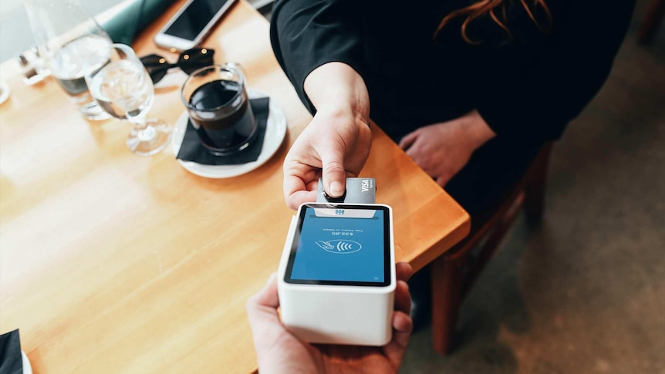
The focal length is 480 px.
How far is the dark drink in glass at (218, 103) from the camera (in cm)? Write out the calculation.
Opposite edges: (207, 66), (229, 153)
Physical size ~ 13.1 cm
Size in the image = sqrt((229 - 207)**2 + (153 - 66)**2) = 90 px
Distance from the camera = focal length * physical size / size in the image = 480 * 13.1 / 90 = 69.9 cm
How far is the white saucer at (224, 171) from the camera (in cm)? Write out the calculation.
Opposite edges: (173, 154), (286, 117)
Physical size ~ 17.5 cm
Size in the image = sqrt((286 - 173)**2 + (154 - 117)**2) = 119 px
Distance from the camera = focal length * physical size / size in the image = 480 * 17.5 / 119 = 70.6 cm
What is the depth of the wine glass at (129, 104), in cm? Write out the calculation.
Opposite edges: (105, 64), (162, 149)
Physical size ~ 15.9 cm
Size in the image = sqrt((162 - 105)**2 + (149 - 64)**2) = 102 px
Distance from the camera = focal length * physical size / size in the image = 480 * 15.9 / 102 = 74.8 cm
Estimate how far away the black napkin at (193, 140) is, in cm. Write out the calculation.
Opposite edges: (184, 132), (265, 132)
Physical size ~ 12.0 cm
Size in the image = 265 - 184 = 81 px
Distance from the camera = focal length * physical size / size in the image = 480 * 12.0 / 81 = 71.1 cm
